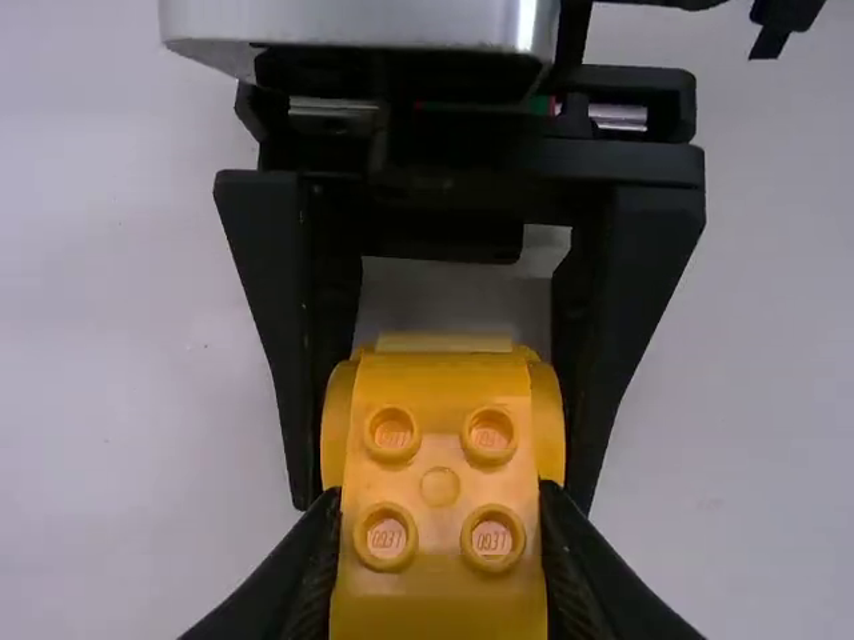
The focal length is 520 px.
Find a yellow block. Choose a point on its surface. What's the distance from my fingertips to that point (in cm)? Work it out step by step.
Where the fingertips would meet: pixel (441, 514), depth ≈ 9.5 cm
Yellow block: pixel (441, 439), depth ≈ 9.1 cm
Forward = object depth - fingertip depth = 9.1 - 9.5 = -0.4 cm
Right of the fingertips ≈ 0.0 cm
Down from the fingertips ≈ -1.4 cm
Total distance = sqrt(forward^2 + right^2 + down^2) = sqrt((-0.4)^2 + 0.0^2 + (-1.4)^2) = 1.5 cm
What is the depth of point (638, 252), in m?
0.099
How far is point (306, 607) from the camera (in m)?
0.064
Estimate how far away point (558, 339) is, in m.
0.146
